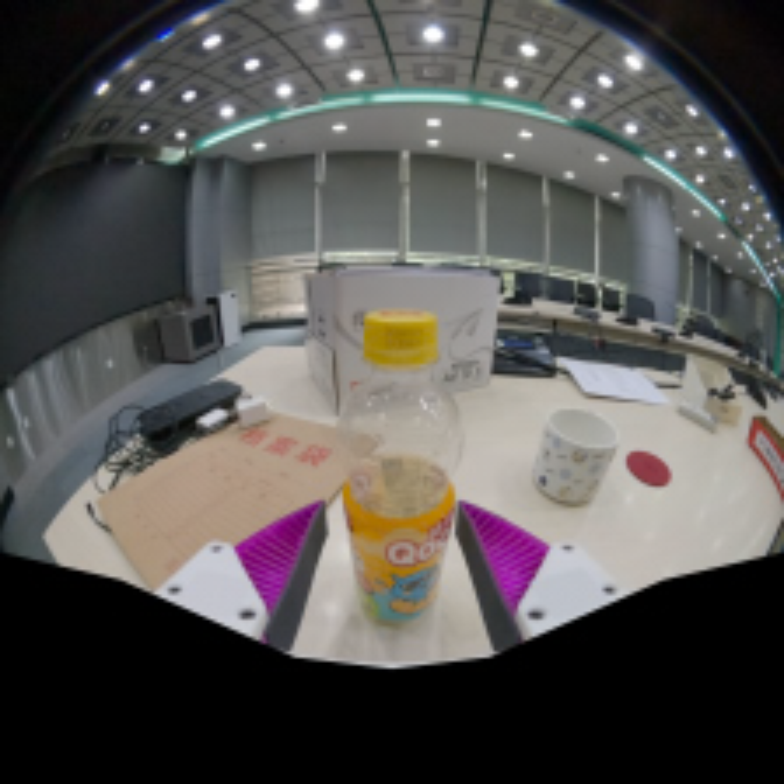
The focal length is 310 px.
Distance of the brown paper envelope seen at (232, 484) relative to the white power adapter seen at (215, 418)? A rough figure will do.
about 150 millimetres
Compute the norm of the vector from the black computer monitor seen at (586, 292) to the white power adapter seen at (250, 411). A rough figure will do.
about 6371 millimetres
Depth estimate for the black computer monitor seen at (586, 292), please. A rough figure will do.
about 4934 millimetres
